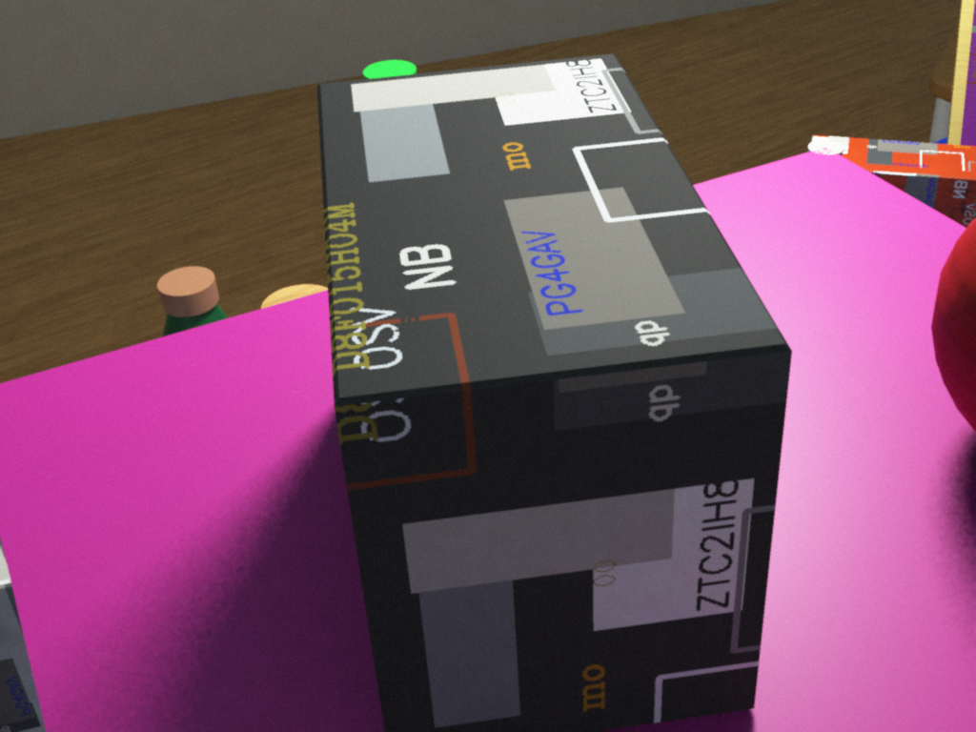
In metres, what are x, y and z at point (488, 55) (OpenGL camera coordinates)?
(0.001, 0.802, -3.213)

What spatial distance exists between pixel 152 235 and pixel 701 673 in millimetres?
2431

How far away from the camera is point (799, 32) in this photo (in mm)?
3229

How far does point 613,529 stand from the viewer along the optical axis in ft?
0.61

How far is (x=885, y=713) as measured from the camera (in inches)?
8.42

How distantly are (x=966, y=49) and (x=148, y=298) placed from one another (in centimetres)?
168.6

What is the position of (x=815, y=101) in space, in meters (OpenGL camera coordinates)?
(0.756, 0.611, -2.873)

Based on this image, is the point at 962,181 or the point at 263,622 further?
the point at 962,181

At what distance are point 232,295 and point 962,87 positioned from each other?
5.200ft

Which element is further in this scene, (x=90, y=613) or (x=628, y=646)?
(x=90, y=613)

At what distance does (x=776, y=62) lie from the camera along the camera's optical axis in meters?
3.08

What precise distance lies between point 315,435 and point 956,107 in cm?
81.8

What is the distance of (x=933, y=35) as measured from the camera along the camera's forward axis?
10.379 ft

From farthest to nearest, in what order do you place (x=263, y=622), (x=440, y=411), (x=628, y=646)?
(x=263, y=622) → (x=628, y=646) → (x=440, y=411)

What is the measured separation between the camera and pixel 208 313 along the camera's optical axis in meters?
0.66

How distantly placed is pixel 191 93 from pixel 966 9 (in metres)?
2.38

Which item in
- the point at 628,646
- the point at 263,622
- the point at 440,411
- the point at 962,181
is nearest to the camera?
the point at 440,411

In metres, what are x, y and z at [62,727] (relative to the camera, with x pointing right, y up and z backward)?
(-0.076, -0.064, -0.221)

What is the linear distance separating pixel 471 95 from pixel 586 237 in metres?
0.06

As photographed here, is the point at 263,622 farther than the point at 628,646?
Yes

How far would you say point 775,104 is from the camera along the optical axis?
2.87 metres

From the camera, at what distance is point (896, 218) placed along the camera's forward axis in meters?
0.35

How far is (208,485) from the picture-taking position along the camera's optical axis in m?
0.27
